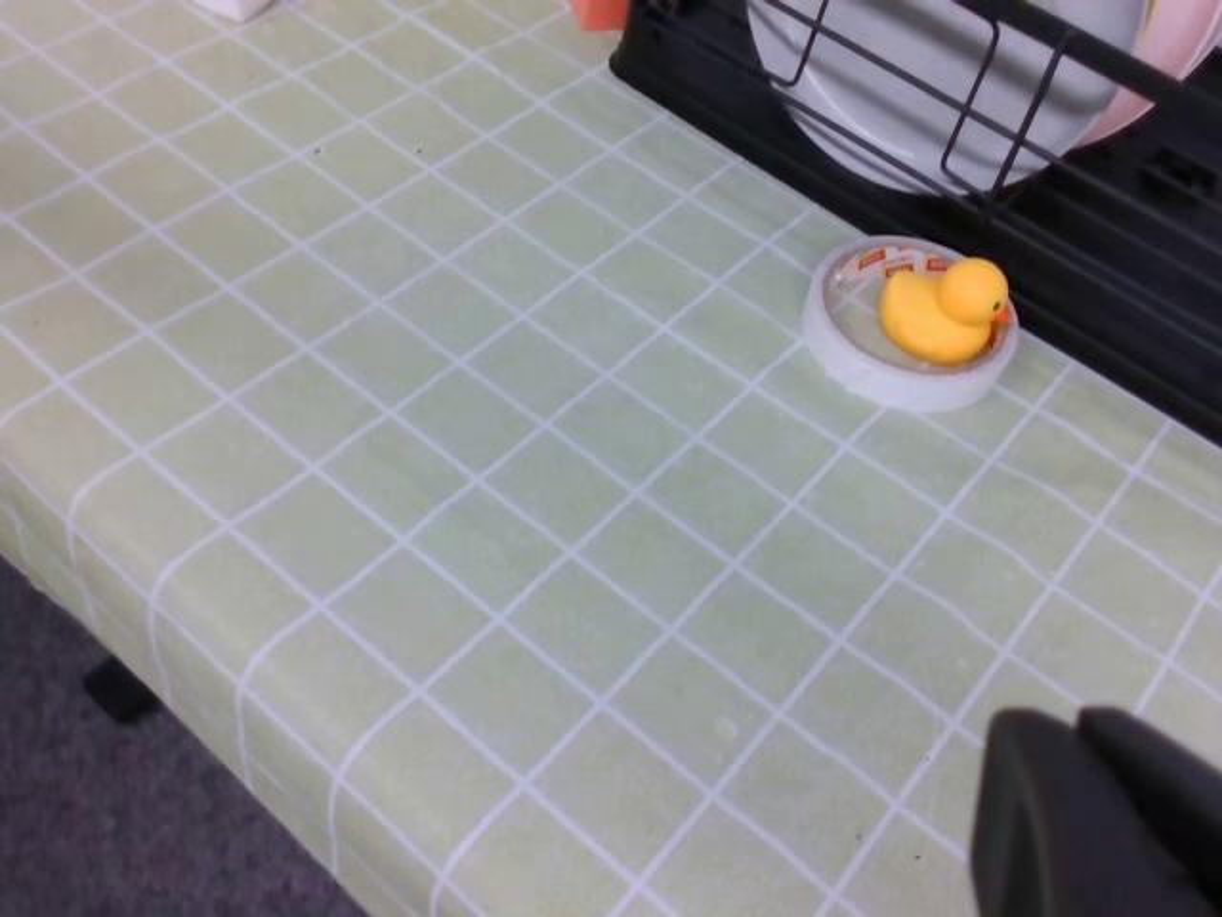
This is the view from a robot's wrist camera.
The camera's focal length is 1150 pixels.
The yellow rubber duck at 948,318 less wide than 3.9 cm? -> no
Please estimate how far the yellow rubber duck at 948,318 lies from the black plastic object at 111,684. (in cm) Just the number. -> 89.1
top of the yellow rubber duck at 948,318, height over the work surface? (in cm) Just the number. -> 4.0
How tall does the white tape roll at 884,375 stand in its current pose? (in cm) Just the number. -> 1.5
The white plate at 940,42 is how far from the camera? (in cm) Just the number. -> 52.7
